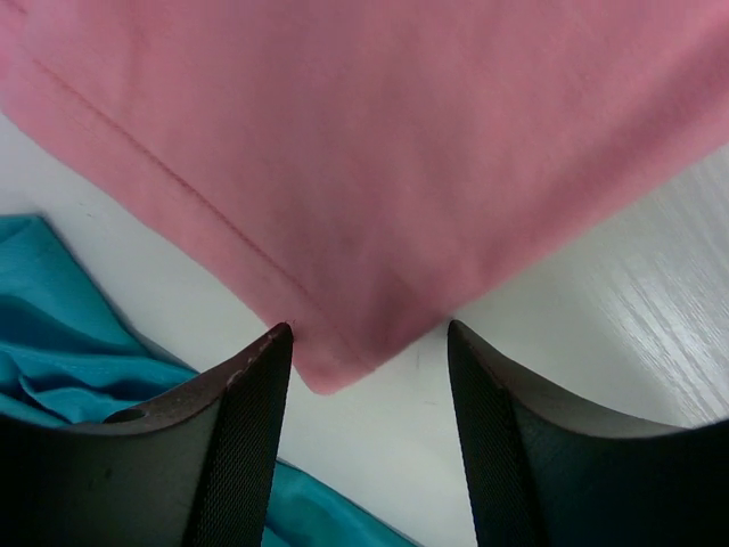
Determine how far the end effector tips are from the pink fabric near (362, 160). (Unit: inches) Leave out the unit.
2.2
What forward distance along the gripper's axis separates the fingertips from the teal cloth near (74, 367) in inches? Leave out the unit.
0.2
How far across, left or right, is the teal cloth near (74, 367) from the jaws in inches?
left by 4.7
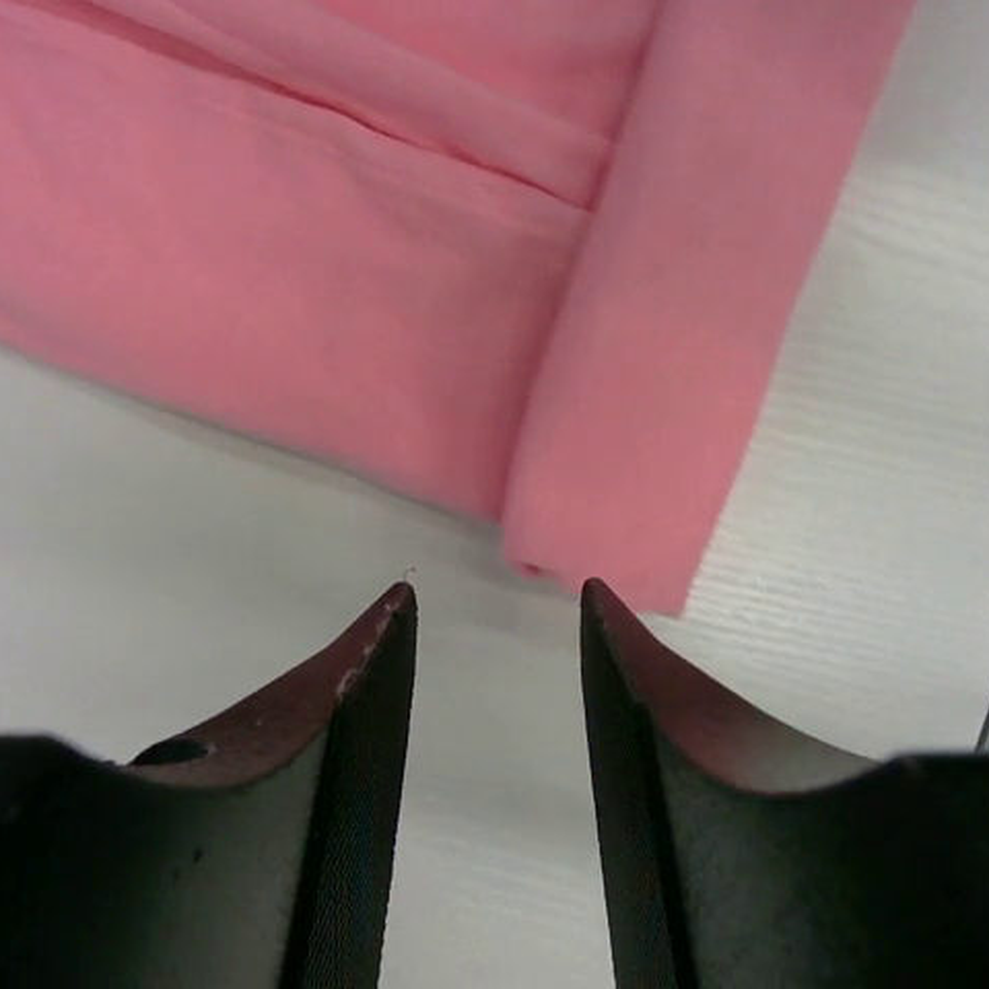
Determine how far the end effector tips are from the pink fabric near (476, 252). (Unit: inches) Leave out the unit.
4.0
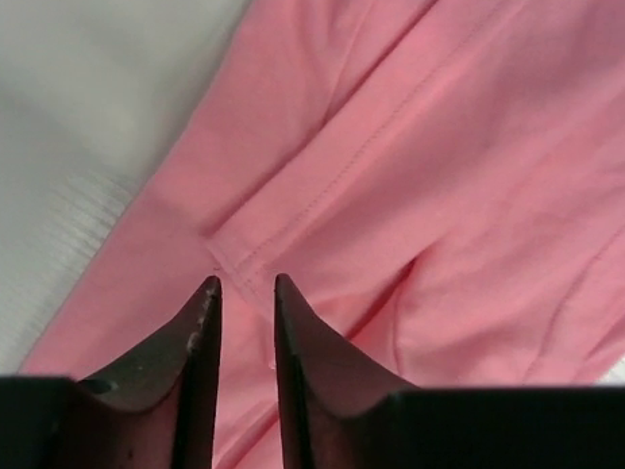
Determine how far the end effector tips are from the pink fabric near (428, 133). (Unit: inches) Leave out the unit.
3.6
